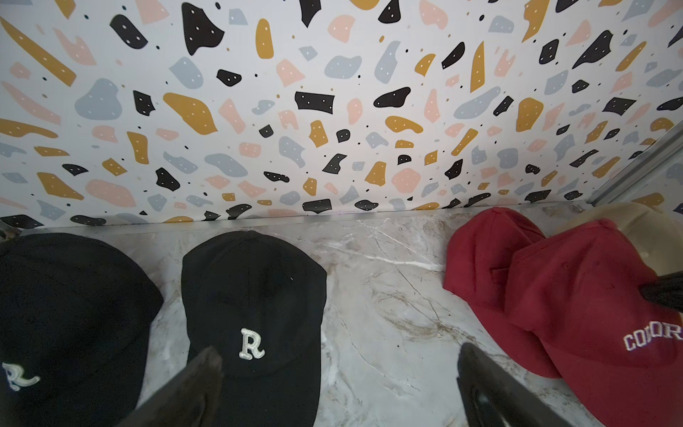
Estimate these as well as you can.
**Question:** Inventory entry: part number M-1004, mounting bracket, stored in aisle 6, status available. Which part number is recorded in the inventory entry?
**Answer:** The recorded part number is M-1004.

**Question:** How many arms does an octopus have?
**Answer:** An octopus has eight arms.

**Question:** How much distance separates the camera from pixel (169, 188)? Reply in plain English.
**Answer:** The depth is 0.384 meters.

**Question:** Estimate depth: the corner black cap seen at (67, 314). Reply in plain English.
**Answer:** Looks like 0.248 meters.

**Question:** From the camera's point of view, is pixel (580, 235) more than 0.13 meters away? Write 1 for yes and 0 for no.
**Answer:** 1

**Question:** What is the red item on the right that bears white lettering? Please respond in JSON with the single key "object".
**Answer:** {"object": "baseball cap"}

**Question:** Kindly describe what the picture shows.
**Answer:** Black caps lie on the left and red caps on the right of a marble-patterned surface, in front of a white backdrop with multicoloured speckles.

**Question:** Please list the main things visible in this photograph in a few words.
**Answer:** Black caps, red caps, a beige item, a marble-patterned surface, a speckled backdrop, dark gripper fingers

